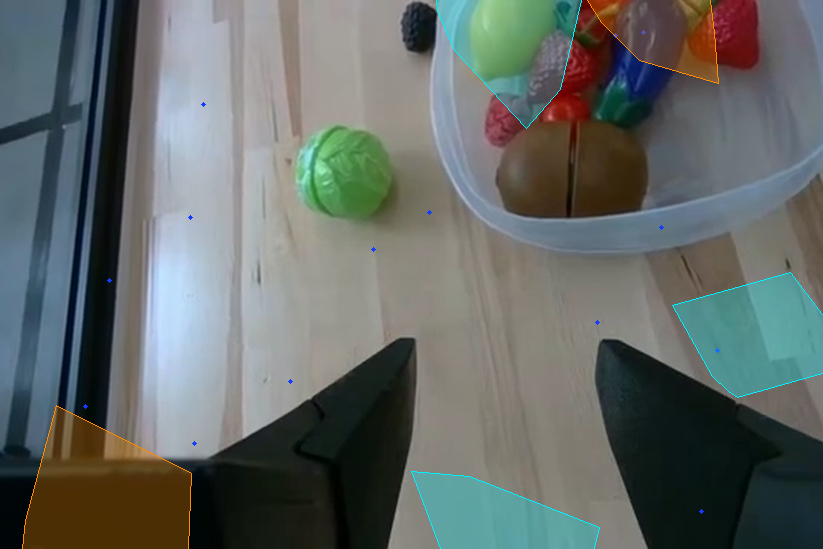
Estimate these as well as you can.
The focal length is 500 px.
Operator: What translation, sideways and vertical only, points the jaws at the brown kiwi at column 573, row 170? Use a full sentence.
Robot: The alignment correction needed for the brown kiwi at column 573, row 170 in the gripper's own frame is 3.2 centimeters right and 2.8 centimeters up.
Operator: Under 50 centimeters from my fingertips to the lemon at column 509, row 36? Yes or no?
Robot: yes
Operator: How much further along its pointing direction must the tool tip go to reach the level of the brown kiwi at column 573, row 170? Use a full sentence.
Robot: Projected onto the approach axis, the distance from the fingertips to the brown kiwi at column 573, row 170 comes to 11.1 centimeters.
